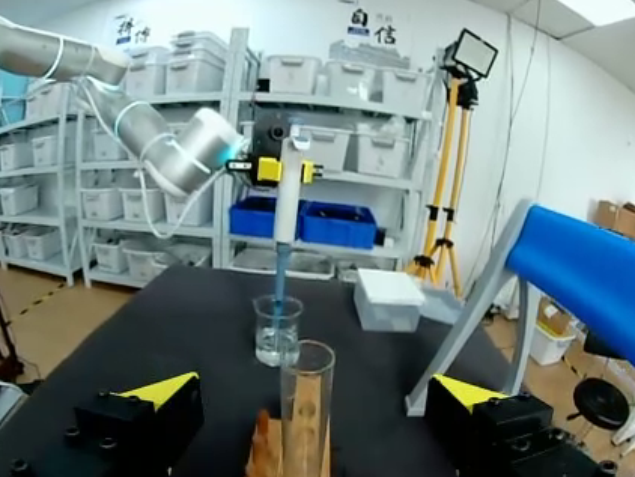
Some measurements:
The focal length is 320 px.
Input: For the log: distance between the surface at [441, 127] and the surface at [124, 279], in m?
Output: 2.29 meters.
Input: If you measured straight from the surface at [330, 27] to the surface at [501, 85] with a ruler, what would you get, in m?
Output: 1.43 meters.
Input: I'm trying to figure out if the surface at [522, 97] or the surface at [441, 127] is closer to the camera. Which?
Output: The surface at [441, 127].
